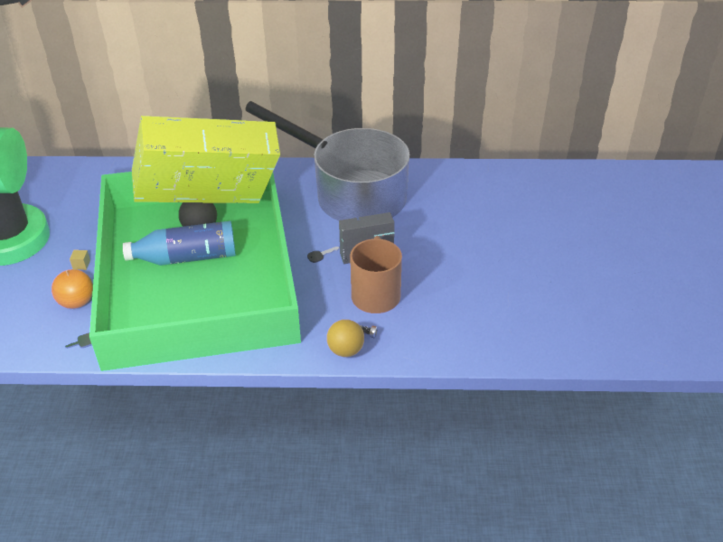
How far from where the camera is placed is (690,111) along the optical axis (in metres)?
1.801

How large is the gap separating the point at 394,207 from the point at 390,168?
11.8 cm

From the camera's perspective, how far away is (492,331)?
4.272ft

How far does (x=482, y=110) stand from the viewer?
181.1 cm

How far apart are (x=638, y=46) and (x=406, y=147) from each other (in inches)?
22.38

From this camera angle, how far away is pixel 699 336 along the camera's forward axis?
4.236 feet

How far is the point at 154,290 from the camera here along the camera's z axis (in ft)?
4.507

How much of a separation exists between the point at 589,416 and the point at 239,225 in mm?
1303

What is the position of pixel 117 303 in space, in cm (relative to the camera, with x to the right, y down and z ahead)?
(-39.4, 5.2, 135.3)

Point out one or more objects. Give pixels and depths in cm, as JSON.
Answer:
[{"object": "box", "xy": [363, 231], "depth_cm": 138.3}, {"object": "pot", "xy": [352, 164], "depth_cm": 160.5}]

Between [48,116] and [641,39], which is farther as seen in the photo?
[48,116]

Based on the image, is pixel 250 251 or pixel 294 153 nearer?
pixel 250 251

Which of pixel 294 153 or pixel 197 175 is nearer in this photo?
pixel 197 175

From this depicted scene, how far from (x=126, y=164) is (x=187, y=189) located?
310 mm

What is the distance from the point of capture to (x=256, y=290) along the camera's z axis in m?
1.372

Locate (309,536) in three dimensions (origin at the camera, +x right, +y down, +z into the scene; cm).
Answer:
(-12.9, 65.9, 208.5)

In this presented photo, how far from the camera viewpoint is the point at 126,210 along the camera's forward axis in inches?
60.29

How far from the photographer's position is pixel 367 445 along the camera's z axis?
2283 millimetres
